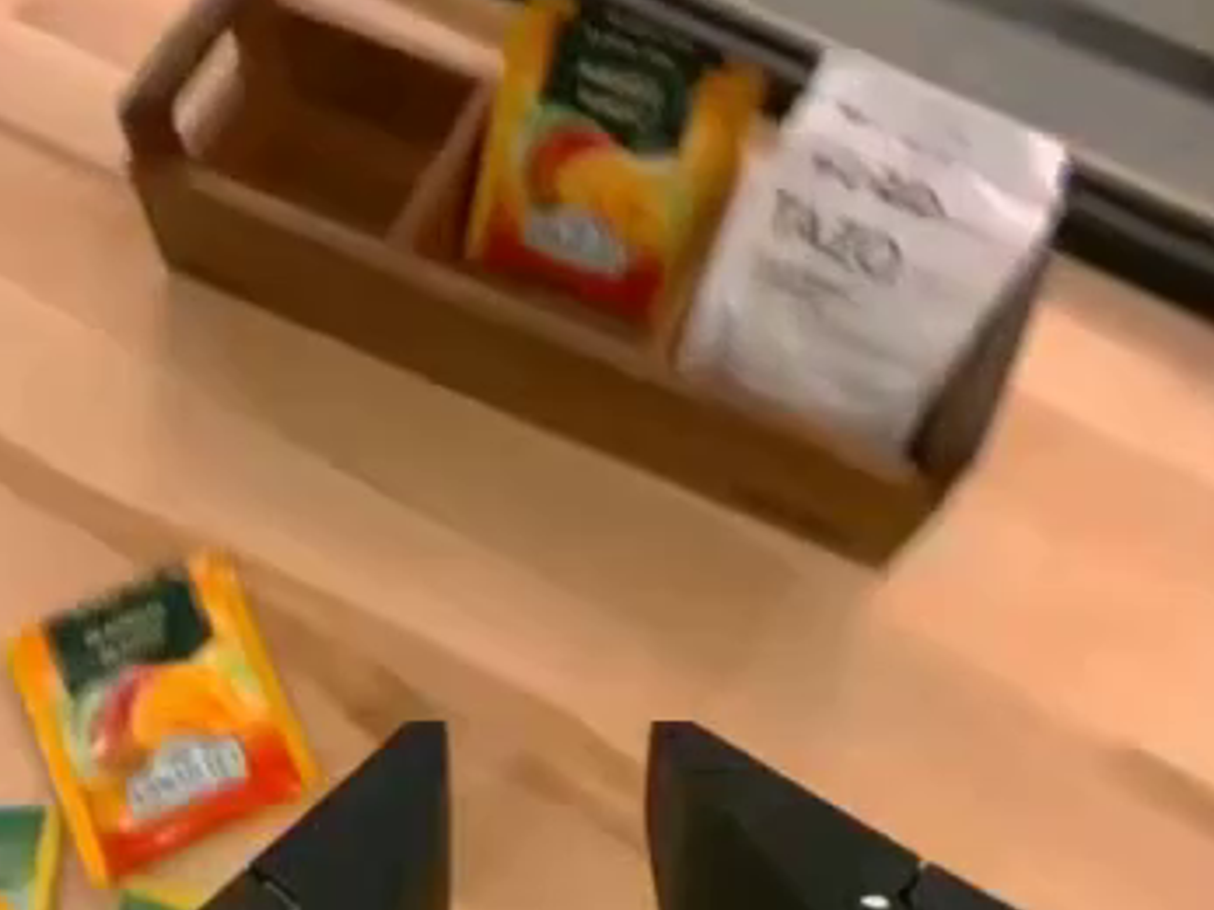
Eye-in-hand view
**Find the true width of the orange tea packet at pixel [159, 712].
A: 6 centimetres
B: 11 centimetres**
A

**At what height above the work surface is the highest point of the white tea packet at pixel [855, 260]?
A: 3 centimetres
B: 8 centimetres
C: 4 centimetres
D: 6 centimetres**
B

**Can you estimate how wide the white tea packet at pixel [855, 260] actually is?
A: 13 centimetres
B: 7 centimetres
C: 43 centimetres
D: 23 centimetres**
B

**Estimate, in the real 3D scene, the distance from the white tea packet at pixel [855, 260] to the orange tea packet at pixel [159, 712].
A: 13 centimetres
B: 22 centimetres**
B

